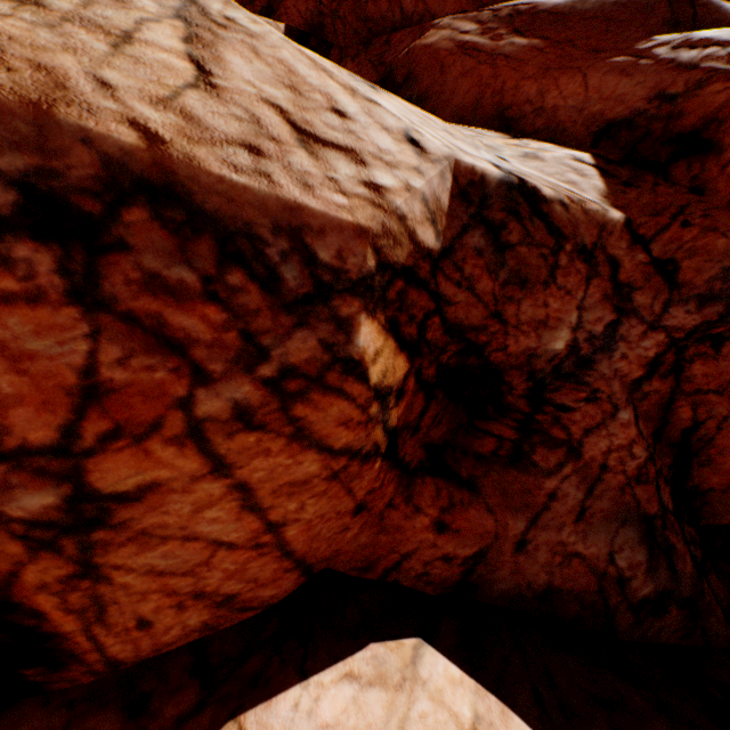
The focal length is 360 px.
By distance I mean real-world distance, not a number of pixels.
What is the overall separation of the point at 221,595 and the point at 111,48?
4.94 m

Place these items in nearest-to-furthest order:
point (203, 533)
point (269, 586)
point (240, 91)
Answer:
point (203, 533), point (240, 91), point (269, 586)

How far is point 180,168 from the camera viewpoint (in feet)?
8.94

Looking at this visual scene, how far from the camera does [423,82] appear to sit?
9.79m

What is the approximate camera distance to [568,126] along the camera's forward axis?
24.4 feet

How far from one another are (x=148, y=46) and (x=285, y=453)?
12.3ft

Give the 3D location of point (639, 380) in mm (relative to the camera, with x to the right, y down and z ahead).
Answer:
(3872, 217, 5152)

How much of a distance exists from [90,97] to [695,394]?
7621 mm

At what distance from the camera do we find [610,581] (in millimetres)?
4742

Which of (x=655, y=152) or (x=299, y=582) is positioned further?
(x=655, y=152)

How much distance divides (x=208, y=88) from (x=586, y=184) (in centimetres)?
563

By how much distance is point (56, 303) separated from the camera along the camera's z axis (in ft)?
8.27

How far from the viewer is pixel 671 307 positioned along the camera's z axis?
5.45 m

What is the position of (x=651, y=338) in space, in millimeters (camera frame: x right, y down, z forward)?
(4148, -388, 5277)

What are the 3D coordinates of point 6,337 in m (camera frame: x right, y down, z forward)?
(-2.40, -0.19, 2.44)

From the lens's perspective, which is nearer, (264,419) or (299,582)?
(264,419)

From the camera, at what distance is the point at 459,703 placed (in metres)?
3.28

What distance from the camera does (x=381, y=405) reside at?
3600 mm

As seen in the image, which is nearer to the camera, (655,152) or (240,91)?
(240,91)

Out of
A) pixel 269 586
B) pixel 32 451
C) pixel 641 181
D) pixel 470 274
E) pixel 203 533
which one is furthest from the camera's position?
pixel 641 181

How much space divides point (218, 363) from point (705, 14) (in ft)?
40.6

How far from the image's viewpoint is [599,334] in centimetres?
508

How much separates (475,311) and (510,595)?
365 cm
